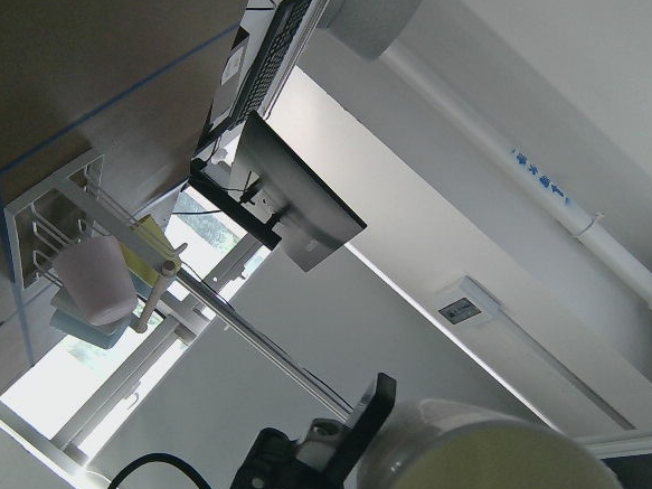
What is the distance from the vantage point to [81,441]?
233.7 cm

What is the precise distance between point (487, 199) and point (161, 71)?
6.800ft

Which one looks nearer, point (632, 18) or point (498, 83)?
point (632, 18)

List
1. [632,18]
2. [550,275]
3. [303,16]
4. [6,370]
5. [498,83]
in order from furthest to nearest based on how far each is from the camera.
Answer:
[498,83] > [550,275] > [632,18] > [303,16] > [6,370]

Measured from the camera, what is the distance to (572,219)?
2.482m

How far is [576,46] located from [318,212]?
1.892 m

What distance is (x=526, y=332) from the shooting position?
2703mm

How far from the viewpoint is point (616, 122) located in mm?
2473

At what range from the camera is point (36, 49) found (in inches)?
16.83

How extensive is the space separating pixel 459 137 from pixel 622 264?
1.000 meters

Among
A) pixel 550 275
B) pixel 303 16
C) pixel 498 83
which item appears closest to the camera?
pixel 303 16

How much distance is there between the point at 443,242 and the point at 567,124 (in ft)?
2.777

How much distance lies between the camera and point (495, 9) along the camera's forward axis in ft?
7.965

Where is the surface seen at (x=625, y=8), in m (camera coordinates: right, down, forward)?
(1.237, -0.975, 2.154)

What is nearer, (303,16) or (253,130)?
(253,130)

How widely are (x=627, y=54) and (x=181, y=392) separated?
97.56 inches

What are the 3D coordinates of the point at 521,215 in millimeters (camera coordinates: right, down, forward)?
(948, -141, 2523)

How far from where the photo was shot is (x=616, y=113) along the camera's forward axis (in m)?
2.447

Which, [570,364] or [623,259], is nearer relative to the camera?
[623,259]

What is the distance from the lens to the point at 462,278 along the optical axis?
265.5 centimetres

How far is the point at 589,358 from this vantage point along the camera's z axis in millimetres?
2577

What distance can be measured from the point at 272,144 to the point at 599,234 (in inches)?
80.46

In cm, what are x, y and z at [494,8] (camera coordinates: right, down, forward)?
(78.2, -109.3, 242.7)
